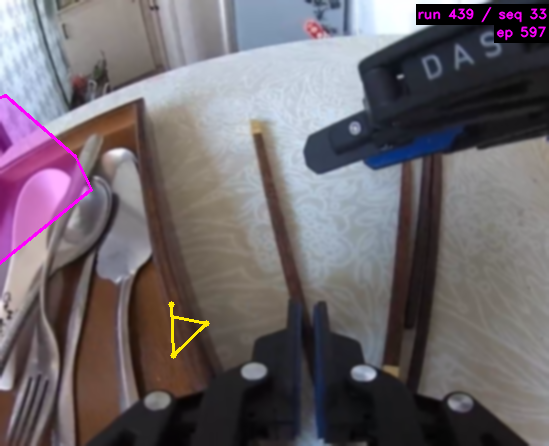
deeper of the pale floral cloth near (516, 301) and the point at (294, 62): The point at (294, 62).
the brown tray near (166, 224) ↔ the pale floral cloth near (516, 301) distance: 18.0 centimetres.
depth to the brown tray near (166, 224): 14.8 centimetres.
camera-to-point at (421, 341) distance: 11.5 centimetres.
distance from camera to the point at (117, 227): 16.0 centimetres.
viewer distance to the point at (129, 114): 24.4 centimetres.
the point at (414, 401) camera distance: 6.7 centimetres.
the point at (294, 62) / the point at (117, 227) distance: 28.1 centimetres.
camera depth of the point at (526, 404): 8.7 centimetres.
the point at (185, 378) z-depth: 11.1 centimetres.
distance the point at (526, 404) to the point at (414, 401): 8.2 centimetres.
